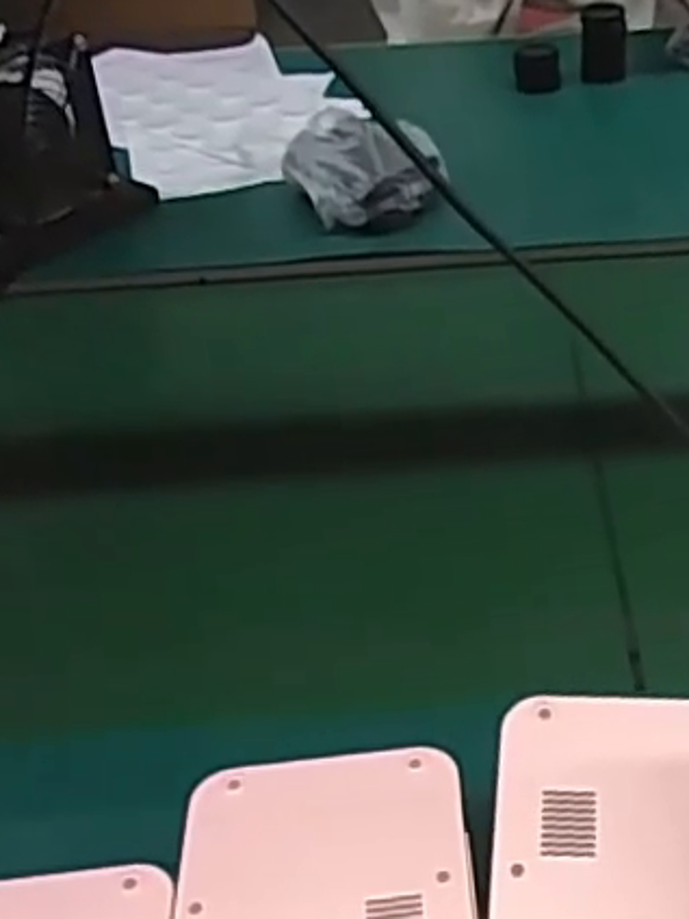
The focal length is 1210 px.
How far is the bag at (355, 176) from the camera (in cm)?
90.9
